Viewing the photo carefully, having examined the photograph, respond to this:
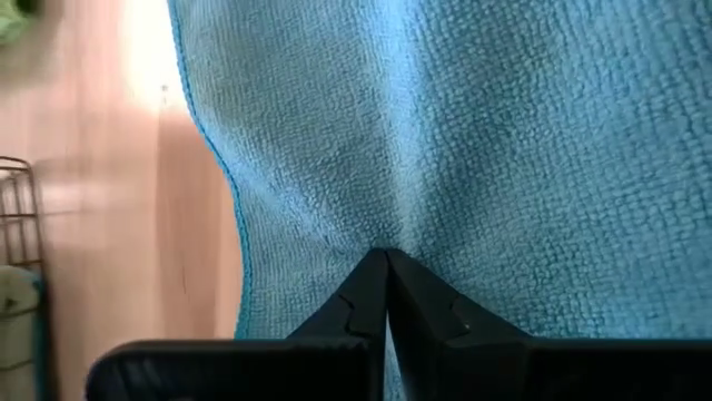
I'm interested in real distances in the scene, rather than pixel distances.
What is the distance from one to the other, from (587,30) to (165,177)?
171mm

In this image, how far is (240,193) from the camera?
138 mm

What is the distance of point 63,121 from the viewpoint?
210 millimetres

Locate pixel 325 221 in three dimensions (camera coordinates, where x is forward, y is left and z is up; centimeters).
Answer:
(11.7, 1.1, -0.6)

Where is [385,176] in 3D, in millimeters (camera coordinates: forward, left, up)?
(112, -8, 8)

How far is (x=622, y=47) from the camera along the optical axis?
84 millimetres

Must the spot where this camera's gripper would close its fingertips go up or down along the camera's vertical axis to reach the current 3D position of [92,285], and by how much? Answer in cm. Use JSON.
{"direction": "down", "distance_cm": 2.8}

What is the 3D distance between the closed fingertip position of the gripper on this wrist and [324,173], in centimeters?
3.7

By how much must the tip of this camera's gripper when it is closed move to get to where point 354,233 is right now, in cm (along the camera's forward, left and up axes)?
(0.5, 1.2, 1.0)

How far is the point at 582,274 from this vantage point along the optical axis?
0.295ft

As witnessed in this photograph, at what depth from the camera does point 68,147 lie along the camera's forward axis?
20.9 centimetres

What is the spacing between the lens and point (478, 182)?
100 millimetres

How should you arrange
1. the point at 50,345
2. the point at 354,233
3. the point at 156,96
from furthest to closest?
the point at 50,345 > the point at 156,96 > the point at 354,233

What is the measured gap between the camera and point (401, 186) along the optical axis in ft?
0.359

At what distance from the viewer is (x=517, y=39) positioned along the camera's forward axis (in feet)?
0.306

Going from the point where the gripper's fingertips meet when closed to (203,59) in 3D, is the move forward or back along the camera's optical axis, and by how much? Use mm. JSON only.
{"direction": "forward", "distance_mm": 29}

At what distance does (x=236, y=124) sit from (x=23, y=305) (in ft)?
0.659

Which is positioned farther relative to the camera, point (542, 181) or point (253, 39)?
point (253, 39)

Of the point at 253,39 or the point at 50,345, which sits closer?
the point at 253,39

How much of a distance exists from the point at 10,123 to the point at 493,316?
0.325m

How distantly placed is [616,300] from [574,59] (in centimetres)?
6.0

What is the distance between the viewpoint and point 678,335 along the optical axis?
0.265 feet

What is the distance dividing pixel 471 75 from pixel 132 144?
0.543ft

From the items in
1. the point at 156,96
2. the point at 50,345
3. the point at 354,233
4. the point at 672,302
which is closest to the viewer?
the point at 672,302

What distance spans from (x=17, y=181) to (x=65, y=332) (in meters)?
0.110

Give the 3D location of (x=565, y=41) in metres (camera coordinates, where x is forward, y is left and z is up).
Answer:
(0.090, -0.052, 0.041)

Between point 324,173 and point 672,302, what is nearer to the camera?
point 672,302
